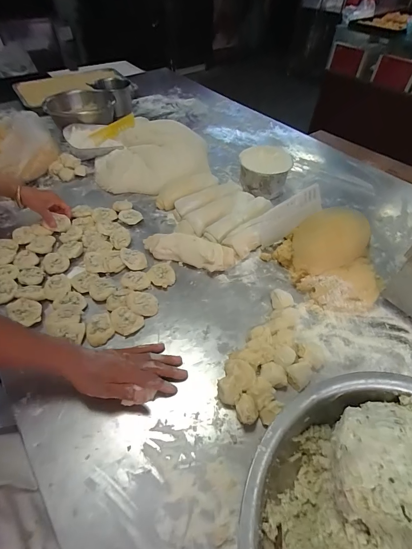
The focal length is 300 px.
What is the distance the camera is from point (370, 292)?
2.036 ft

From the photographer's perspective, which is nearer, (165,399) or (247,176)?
(165,399)

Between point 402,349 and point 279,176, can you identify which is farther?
point 279,176

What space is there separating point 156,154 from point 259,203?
37.4 cm

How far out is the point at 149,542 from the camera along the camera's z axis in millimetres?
379

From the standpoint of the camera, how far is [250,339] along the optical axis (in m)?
0.548

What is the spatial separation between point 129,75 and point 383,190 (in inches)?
55.74

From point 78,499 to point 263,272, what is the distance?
52.7cm

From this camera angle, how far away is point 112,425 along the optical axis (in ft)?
1.544

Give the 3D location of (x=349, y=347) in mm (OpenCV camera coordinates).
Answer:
(277, 141, 572)

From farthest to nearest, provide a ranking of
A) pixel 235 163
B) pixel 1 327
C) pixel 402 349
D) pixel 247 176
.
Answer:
pixel 235 163, pixel 247 176, pixel 402 349, pixel 1 327

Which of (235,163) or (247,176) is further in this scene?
(235,163)

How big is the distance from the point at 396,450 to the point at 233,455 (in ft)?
0.729

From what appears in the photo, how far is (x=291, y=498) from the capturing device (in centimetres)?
40.1

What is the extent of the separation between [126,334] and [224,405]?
0.225 metres

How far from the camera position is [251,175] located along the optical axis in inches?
33.16

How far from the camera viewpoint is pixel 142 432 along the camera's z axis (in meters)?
0.466

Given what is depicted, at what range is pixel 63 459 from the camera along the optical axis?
1.443 feet

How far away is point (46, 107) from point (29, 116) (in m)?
0.066

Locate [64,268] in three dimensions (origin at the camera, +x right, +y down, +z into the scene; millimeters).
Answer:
(-323, -15, 675)

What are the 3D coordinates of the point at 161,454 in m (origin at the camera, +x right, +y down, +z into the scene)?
(-0.067, 0.271, 0.446)

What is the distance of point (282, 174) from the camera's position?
819mm

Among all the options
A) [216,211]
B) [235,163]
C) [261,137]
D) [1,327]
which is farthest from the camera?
[261,137]
